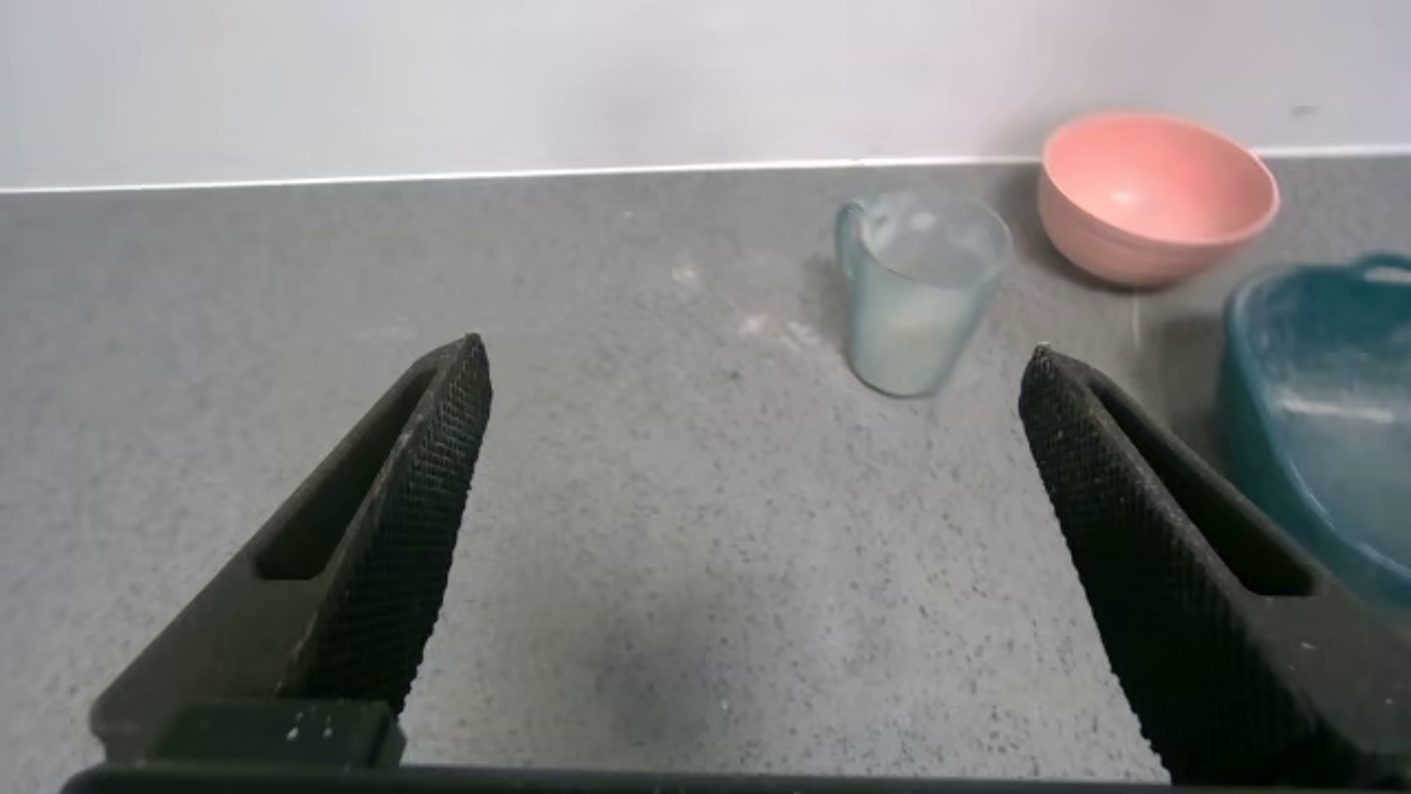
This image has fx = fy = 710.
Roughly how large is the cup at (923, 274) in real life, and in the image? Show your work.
Real size ≈ 12.7 cm
Edges: (923, 190), (923, 395)
Size in pixels = 395 − 190 = 205 px
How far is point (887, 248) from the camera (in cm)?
44.0
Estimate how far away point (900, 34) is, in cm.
54.1
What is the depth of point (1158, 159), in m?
0.519
